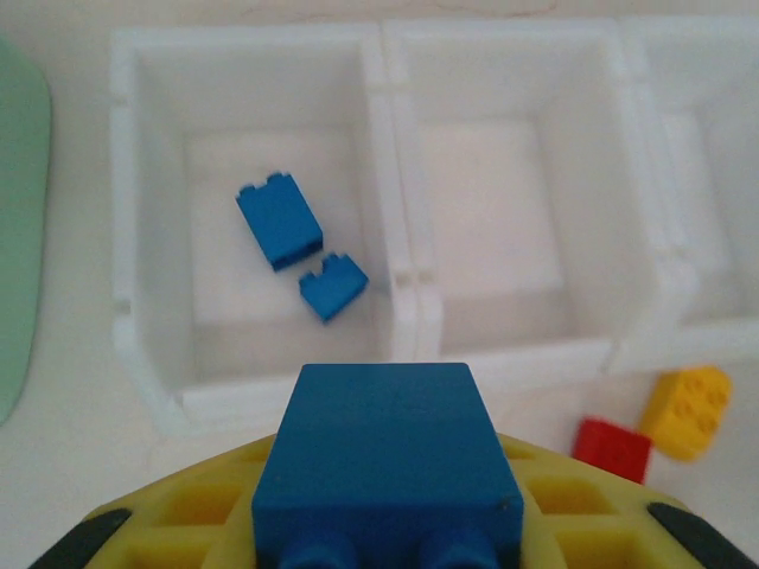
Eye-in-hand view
Estimate the distance from the camera to the blue lego at [388, 474]. Round it. -> Approx. 6cm
Estimate the actual length of the small blue studded plastic brick at [333, 289]. Round it. -> Approx. 3cm
Is the small blue studded plastic brick at [333, 289] small enough across to fit a 4.2cm opening? Reply YES or NO. -> YES
Depth to the small blue studded plastic brick at [333, 289], please. Round it. -> Approx. 24cm
